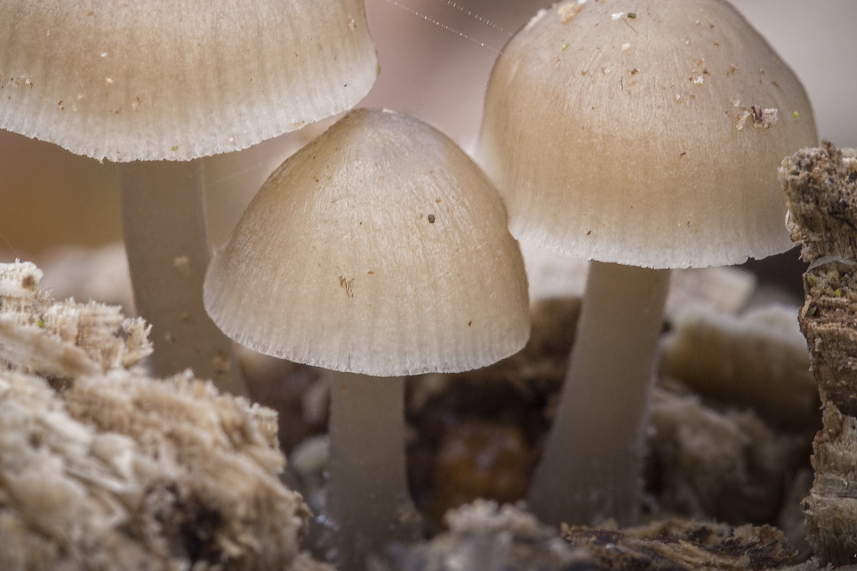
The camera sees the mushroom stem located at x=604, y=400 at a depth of 7 centimetres.
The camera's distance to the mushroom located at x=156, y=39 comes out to 5 centimetres.
